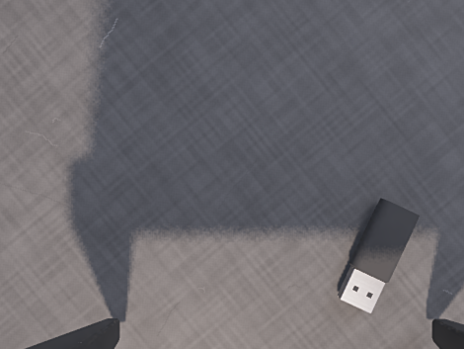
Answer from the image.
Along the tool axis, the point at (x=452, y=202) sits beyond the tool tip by 7 mm.
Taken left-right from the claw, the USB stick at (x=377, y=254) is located 34 mm to the right.
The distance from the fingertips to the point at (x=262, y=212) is 41 mm.
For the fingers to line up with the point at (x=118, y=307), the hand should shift 56 mm to the left.
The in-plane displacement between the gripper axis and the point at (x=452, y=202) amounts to 64 mm to the right and 43 mm up.
